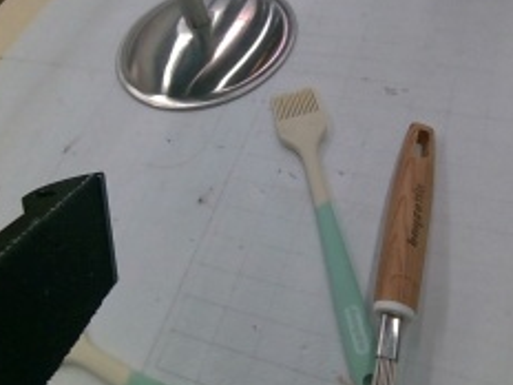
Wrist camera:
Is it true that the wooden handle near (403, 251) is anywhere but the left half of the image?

yes

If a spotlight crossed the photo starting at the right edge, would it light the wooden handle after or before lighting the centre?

before

